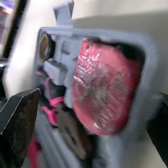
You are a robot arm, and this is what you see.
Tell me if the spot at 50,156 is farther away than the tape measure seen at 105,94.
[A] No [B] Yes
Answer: [B] Yes
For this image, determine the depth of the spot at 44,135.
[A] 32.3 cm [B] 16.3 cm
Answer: [B] 16.3 cm
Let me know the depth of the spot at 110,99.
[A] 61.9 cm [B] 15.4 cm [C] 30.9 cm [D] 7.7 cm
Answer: [D] 7.7 cm
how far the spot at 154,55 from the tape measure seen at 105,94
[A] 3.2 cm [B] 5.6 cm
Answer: [A] 3.2 cm
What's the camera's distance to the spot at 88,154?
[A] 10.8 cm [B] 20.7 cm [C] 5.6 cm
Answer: [A] 10.8 cm
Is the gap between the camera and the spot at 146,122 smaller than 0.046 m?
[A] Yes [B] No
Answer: [B] No
